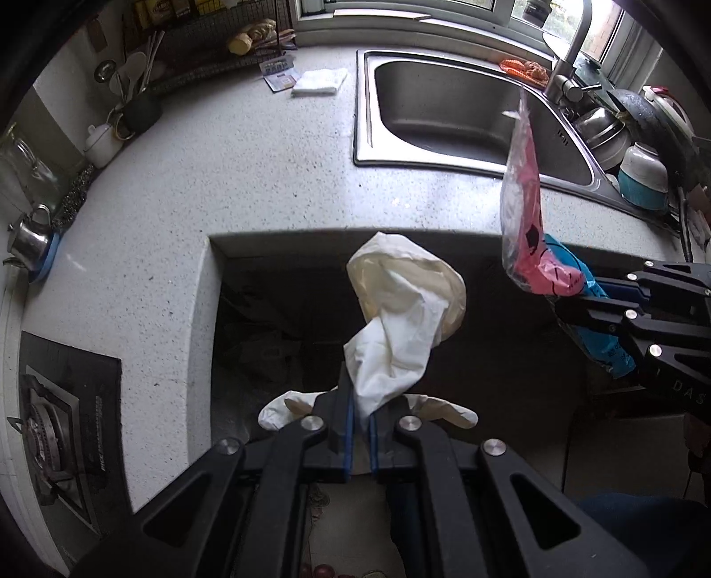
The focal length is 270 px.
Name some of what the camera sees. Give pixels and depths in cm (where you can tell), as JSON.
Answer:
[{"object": "small packet", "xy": [278, 76], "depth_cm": 34.0}, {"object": "steel sink", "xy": [445, 111], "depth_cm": 49.5}, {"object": "gas hob", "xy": [49, 440]}, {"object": "grey speckled counter", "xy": [249, 178], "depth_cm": 26.5}, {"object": "wrapper", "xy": [522, 209]}, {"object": "crumpled white rubber glove", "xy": [400, 320], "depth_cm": 10.2}]

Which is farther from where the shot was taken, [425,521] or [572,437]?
[572,437]

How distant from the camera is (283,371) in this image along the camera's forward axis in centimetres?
77.7

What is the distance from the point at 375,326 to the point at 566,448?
130.6cm

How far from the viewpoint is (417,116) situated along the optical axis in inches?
20.21

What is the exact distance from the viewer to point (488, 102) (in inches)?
17.64

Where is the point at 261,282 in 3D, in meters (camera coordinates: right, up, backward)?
(-0.140, 0.024, -0.377)

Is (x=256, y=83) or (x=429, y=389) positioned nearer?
(x=256, y=83)

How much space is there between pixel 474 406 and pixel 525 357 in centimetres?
29.9

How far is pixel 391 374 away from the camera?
95mm

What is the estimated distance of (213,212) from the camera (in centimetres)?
25.2

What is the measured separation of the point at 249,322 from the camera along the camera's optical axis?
2.033 ft

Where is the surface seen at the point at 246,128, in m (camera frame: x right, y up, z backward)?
(-0.153, 0.234, -0.297)

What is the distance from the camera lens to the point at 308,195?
255mm

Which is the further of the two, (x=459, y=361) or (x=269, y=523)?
(x=459, y=361)

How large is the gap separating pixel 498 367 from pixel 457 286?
3.234 ft

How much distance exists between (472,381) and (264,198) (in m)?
0.92

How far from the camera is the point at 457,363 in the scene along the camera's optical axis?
0.92 m
